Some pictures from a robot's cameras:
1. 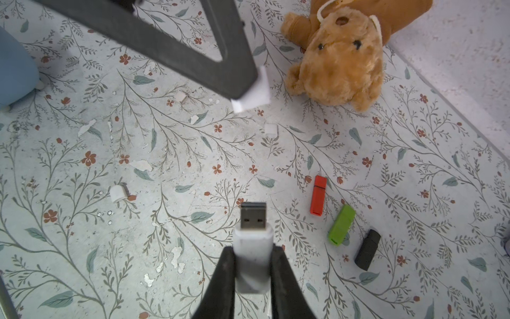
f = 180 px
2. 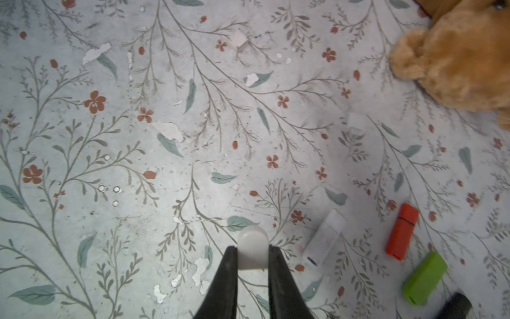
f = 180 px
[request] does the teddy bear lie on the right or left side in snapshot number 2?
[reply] right
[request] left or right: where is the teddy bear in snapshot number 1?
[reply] right
